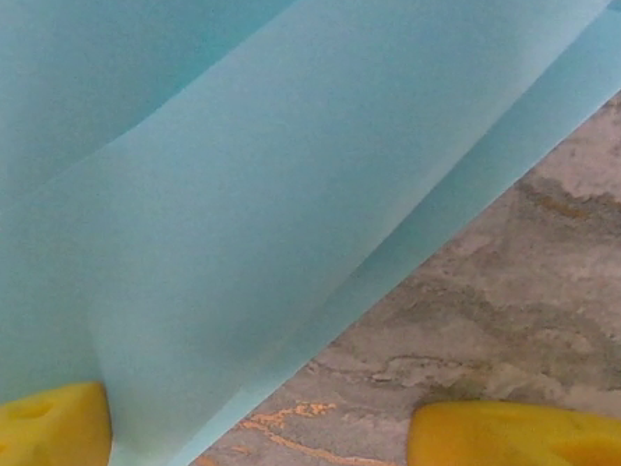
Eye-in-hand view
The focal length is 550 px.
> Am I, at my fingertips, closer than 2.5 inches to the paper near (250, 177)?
yep
